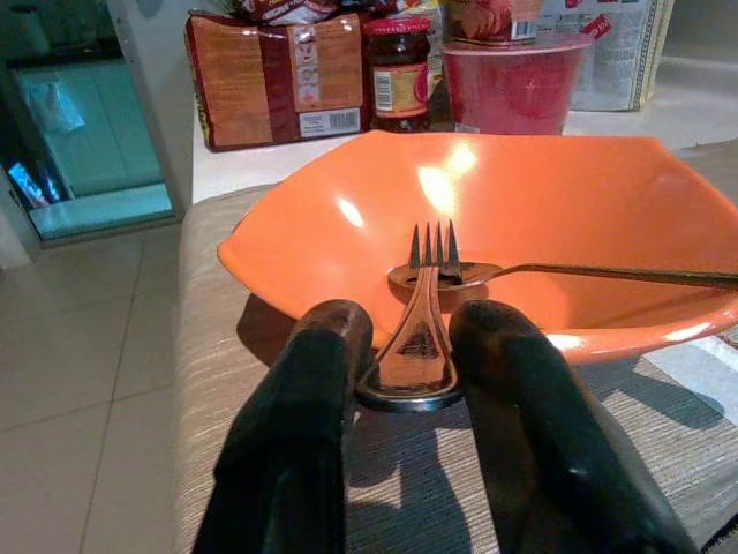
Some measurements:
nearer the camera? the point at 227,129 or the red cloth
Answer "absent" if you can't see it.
absent
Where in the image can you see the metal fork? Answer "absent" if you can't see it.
426,312
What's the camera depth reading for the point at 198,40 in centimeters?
41.1 centimeters or so.
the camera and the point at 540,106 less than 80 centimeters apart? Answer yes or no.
Yes.
